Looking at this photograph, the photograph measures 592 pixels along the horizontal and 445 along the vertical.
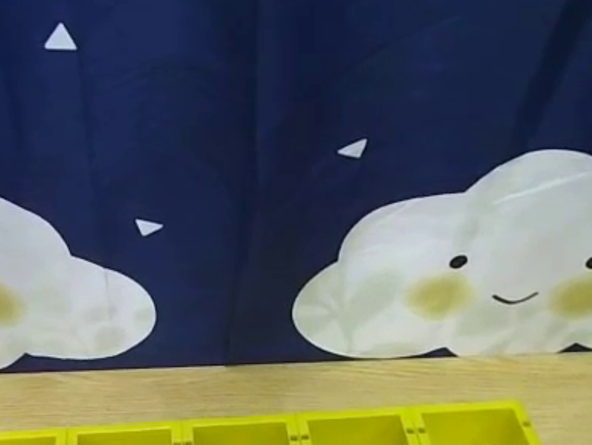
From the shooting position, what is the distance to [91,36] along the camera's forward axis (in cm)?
54.6

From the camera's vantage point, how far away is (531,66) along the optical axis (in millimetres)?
589

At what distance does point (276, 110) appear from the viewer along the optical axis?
59.3 centimetres

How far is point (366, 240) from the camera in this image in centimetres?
71.1

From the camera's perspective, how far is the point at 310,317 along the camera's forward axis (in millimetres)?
766

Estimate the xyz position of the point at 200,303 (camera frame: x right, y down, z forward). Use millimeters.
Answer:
(-96, 90, 726)

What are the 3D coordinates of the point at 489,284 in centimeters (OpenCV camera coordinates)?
(19.2, 7.2, 76.5)

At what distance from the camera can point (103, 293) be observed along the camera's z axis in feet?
2.323

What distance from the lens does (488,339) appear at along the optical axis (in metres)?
0.821

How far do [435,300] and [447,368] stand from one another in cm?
11.0

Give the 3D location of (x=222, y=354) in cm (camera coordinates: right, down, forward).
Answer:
(-8.0, 16.0, 78.2)

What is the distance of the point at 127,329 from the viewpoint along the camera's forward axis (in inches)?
29.22

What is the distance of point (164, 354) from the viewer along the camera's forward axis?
0.775 meters
